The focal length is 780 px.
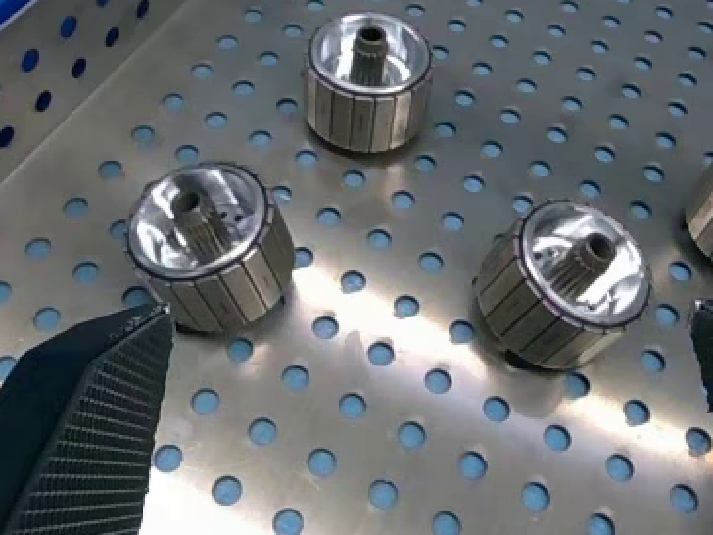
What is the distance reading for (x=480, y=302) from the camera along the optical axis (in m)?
0.216

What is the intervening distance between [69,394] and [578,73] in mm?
257

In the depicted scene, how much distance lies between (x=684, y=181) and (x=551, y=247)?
88 millimetres

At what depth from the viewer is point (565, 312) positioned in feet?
0.634

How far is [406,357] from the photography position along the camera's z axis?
215 millimetres

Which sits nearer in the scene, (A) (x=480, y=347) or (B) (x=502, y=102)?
(A) (x=480, y=347)

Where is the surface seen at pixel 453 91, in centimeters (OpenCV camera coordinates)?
(3.5, -6.3, 27.5)

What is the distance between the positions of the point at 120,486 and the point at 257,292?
0.394 ft

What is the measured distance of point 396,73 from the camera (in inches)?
9.48

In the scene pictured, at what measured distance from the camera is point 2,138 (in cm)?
22.9

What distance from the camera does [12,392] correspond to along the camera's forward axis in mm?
73

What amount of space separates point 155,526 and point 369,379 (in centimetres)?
6.5

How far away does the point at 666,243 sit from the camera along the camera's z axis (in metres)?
0.247

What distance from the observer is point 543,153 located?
0.863ft

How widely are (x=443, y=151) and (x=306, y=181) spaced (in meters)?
0.048

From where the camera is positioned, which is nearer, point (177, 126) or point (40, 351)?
point (40, 351)

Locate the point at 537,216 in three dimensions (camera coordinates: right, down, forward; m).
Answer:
(0.048, -0.014, 0.207)

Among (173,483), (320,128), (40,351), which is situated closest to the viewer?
(40,351)

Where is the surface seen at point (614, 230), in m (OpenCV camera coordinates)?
(0.070, -0.010, 0.211)

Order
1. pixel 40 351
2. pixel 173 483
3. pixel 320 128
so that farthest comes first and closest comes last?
pixel 320 128, pixel 173 483, pixel 40 351

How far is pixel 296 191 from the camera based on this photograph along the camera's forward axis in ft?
0.802

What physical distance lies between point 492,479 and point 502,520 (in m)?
0.010
